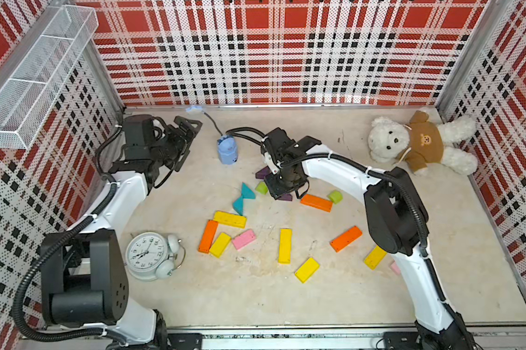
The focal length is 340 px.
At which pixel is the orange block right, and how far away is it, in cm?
(341, 241), 90.8 cm
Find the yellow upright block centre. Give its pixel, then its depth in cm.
(286, 256), 88.1 cm
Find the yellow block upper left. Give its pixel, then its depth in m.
(236, 221), 0.942 m
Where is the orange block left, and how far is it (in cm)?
(210, 229), 93.5 cm
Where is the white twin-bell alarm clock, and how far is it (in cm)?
(153, 257), 84.7 cm
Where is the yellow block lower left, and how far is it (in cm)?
(222, 241), 90.9 cm
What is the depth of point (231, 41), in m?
1.07
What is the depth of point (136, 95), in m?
1.24
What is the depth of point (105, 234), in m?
0.46
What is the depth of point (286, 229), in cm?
94.1
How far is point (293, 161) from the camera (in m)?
0.73
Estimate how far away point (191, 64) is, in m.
1.15
